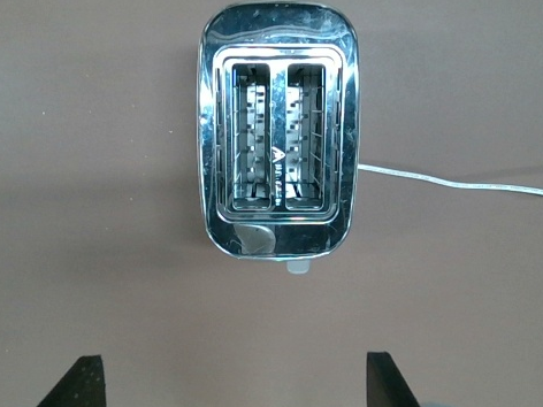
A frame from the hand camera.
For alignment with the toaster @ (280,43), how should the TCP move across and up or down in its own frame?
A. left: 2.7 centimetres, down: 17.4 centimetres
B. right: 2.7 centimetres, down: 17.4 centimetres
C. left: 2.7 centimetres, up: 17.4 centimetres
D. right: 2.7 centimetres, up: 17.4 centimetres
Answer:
D. right: 2.7 centimetres, up: 17.4 centimetres
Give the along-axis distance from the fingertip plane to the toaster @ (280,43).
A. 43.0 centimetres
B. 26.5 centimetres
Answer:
B. 26.5 centimetres
